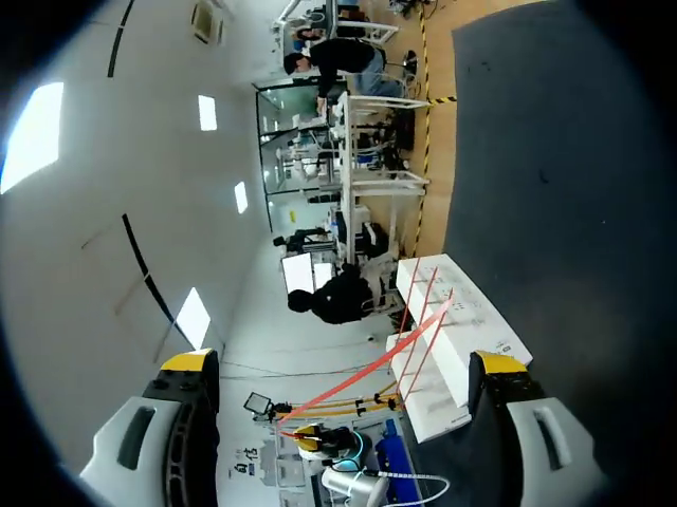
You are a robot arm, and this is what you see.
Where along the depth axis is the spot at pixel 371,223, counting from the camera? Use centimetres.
I'd estimate 375.1 cm.
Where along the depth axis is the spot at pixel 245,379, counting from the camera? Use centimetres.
I'd estimate 243.9 cm.
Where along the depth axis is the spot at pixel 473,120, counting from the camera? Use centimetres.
I'd estimate 26.9 cm.
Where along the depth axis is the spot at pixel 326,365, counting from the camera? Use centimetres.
I'd estimate 268.2 cm.
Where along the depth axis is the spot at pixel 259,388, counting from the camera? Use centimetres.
I'd estimate 234.8 cm.
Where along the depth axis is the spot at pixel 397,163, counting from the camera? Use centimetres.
I'd estimate 240.4 cm.
